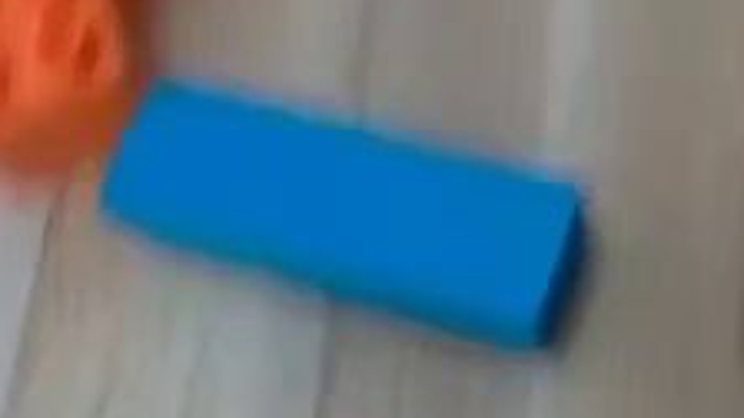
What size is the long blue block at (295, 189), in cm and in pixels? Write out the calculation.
Actual size ≈ 7.7 cm
Edge pixels: (126, 136), (573, 276)
Apparent size = sqrt((573 - 126)^2 + (276 - 136)^2) = 468 px
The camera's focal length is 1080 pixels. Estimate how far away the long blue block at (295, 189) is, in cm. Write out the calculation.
Distance from the camera = focal length * actual size / apparent size = 1080 * 7.7 / 468 = 17.8 cm
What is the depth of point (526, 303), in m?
0.16
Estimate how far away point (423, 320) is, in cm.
16.6
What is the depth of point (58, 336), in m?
0.18
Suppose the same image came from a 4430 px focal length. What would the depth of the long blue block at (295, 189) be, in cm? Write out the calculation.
Distance from the camera = focal length * actual size / apparent size = 4430 * 7.7 / 468 = 72.9 cm
